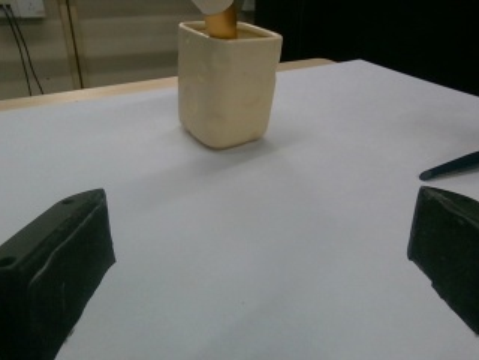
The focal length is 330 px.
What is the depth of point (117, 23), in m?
1.389
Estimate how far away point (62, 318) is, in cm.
6.7
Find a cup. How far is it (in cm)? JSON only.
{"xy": [228, 81], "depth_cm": 28.9}
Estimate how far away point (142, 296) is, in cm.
19.0
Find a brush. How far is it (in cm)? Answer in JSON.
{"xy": [478, 158], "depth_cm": 34.4}
